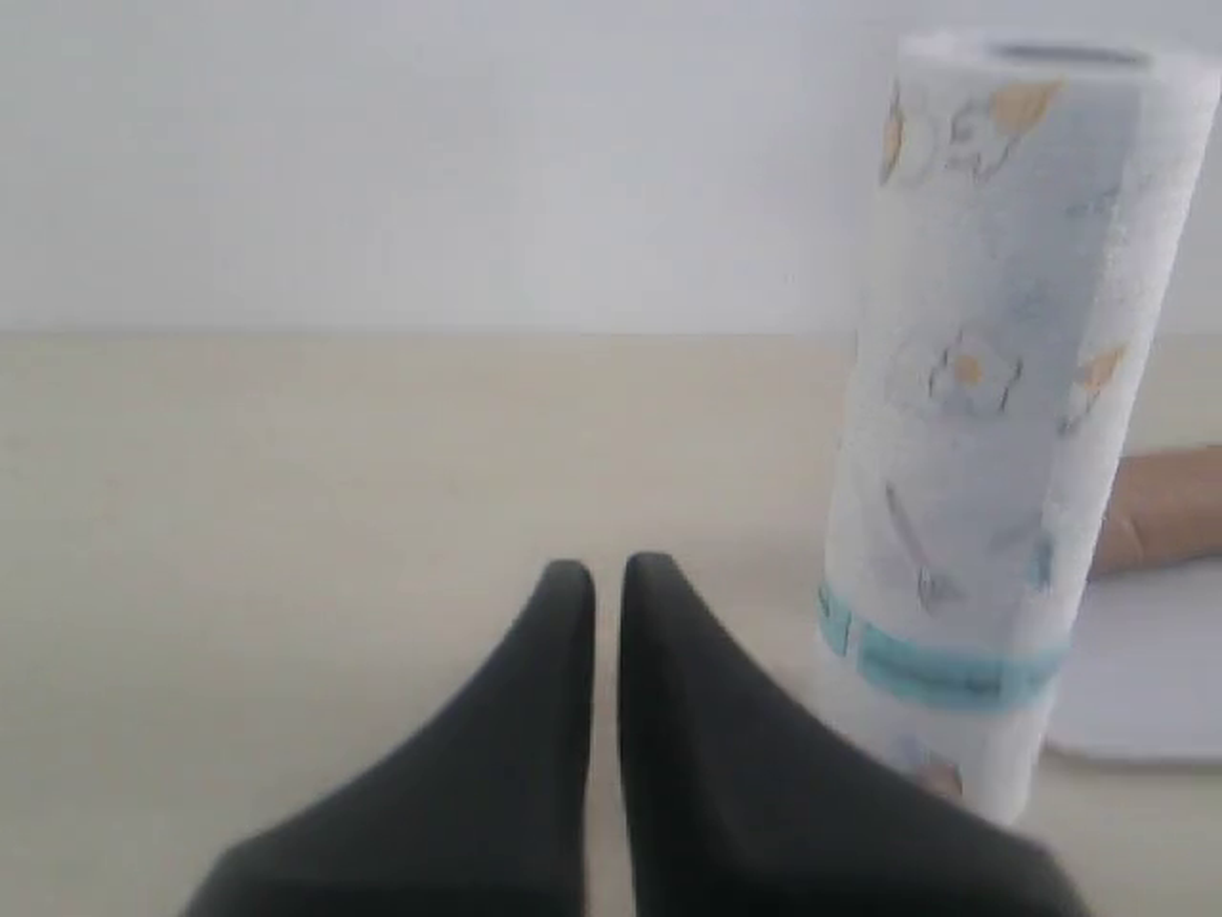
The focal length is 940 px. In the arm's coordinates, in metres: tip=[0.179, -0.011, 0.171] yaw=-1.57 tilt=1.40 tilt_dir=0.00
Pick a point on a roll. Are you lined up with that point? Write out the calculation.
Roll: pixel (1041, 161)
Where the gripper would land if lowered vertically: below the picture
Error right in the picture ~ 0.101 m
Error up in the picture ~ 0.140 m
Picture right, in the arm's axes = (cos(yaw), sin(yaw)) = (cos(-1.57), sin(-1.57)) = (0.001, -1.000)
Picture up, in the arm's axes = (-sin(yaw), cos(yaw)) = (1.000, 0.001)
Move = error right * picture right + error up * picture up = 0.101 * (0.001, -1.000) + 0.140 * (1.000, 0.001) = (0.140, -0.101) m
New position = tip + move = (0.179, -0.011) + (0.140, -0.101) = (0.319, -0.112) m
Length of the move = sqrt(0.140**2 + (-0.101)**2) = 0.173 m
Lined up (within 0.02 m)? 0.173 >= 0.02, so no
